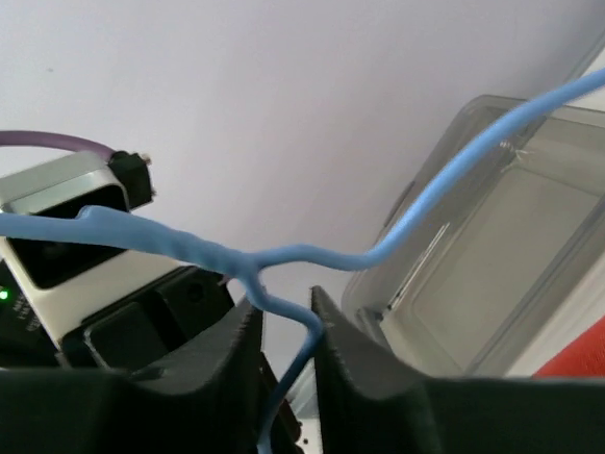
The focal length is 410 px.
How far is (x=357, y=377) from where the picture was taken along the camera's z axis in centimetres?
7.0

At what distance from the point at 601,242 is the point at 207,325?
49.6 centimetres

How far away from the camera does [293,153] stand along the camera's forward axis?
2.124 ft

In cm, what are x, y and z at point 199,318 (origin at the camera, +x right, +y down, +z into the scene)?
(-4.0, 3.6, 15.9)

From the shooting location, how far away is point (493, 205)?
65.5 cm

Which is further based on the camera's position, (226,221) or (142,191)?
(226,221)

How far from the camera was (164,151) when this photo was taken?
0.603m

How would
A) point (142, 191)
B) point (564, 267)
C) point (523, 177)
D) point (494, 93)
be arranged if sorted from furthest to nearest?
point (494, 93), point (523, 177), point (564, 267), point (142, 191)

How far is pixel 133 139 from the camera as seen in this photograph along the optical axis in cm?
58.6

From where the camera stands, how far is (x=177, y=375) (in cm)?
7.1

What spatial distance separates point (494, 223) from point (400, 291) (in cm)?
20.9

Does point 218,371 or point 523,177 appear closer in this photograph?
point 218,371

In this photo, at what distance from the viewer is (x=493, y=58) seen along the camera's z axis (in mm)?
646

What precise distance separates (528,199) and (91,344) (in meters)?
0.619

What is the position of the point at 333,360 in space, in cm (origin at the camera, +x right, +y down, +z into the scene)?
(0.6, 2.8, 8.4)

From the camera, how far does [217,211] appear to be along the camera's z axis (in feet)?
2.187

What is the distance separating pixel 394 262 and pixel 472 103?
293mm

